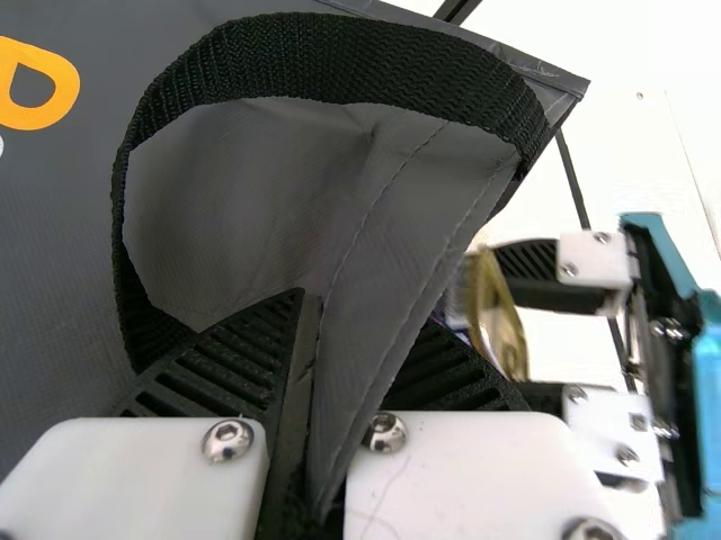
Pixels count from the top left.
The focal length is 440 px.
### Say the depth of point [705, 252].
665 mm

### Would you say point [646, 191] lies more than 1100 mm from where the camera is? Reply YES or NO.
NO

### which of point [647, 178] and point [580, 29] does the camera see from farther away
Point [647, 178]

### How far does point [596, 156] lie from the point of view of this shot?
594 mm

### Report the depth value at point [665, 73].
676 mm

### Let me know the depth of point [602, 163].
597 mm

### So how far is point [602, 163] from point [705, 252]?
241 mm

